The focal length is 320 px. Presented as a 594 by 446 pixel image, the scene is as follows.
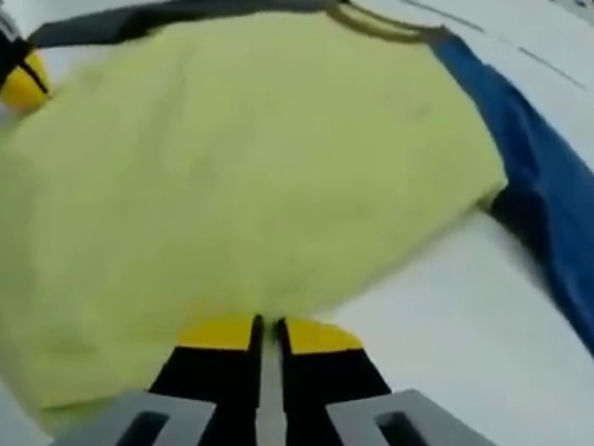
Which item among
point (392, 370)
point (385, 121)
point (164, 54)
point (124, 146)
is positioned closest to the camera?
point (392, 370)

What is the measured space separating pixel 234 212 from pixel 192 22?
0.822 feet

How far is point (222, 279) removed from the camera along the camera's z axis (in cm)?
12.6

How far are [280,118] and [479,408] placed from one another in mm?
186

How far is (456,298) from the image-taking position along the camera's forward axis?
131 mm

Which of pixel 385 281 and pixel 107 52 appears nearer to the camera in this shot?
pixel 385 281

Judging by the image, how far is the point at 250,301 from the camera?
0.123 m

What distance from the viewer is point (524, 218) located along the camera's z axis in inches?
5.76

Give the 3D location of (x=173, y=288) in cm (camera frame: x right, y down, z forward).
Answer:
(-4.8, 2.7, 12.0)

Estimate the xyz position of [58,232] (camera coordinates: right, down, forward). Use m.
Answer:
(-0.118, 0.009, 0.131)

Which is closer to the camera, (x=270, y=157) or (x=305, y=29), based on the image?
(x=270, y=157)

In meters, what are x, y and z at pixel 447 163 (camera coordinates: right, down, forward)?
(0.087, -0.031, 0.170)

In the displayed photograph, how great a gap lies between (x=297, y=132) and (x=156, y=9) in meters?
0.292

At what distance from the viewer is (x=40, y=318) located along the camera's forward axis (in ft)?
0.341

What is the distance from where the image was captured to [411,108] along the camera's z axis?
19.8cm

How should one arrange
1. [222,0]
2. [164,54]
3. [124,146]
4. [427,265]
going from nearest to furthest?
[427,265] → [124,146] → [164,54] → [222,0]

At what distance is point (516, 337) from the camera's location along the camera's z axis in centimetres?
11.9

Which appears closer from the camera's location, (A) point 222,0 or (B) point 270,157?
(B) point 270,157

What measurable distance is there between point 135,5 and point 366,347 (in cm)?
47.4

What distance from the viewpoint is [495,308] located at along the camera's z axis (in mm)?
128

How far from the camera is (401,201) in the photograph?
155mm

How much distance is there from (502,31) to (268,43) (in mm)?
323

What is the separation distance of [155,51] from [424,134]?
0.230 meters
